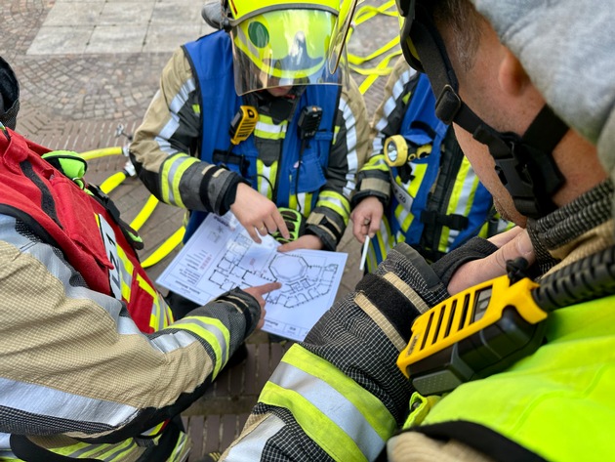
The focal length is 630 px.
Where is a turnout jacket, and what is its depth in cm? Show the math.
Position in the image: (267, 150)
Edges: (146, 113), (355, 172)
Apparent size = √((355 - 146)² + (172 - 113)²) = 217 px
Real size ≈ 51.8 cm
Depth = focal length × real size / apparent size = 630 × 51.8 / 217 = 150.4 cm
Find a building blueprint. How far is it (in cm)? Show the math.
Position in the image: (256, 267)
Edges: (178, 253), (334, 296)
Apparent size = √((334 - 178)² + (296 - 253)²) = 162 px
Real size ≈ 39.9 cm
Depth = focal length × real size / apparent size = 630 × 39.9 / 162 = 155.2 cm
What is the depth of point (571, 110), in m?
0.716
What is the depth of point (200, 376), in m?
1.182
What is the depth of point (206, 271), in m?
1.543
